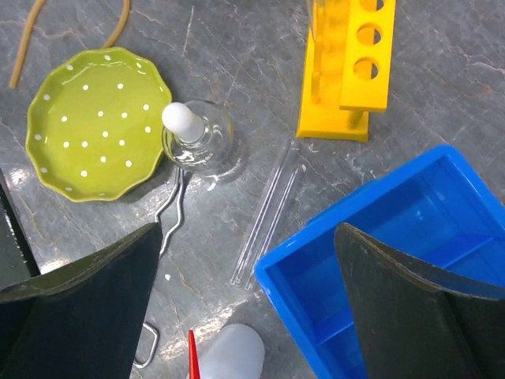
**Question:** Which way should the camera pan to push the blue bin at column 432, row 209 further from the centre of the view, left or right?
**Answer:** Left

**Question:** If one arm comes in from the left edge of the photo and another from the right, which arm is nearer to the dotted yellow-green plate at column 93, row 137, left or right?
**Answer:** Left

